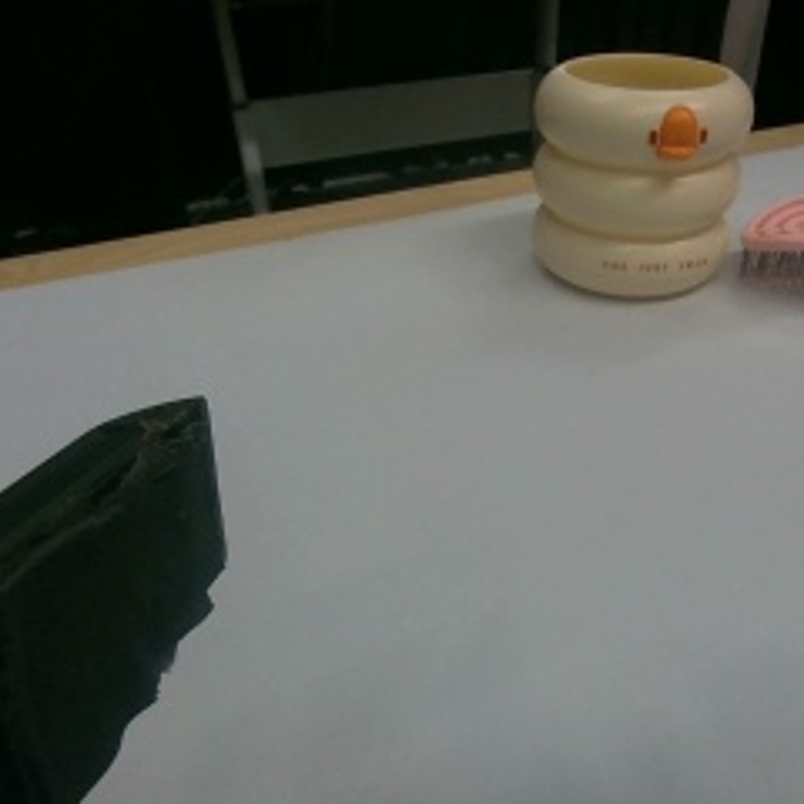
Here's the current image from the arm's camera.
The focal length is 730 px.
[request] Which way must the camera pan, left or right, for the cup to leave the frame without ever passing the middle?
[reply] Left.
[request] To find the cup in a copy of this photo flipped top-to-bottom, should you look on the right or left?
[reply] Right.
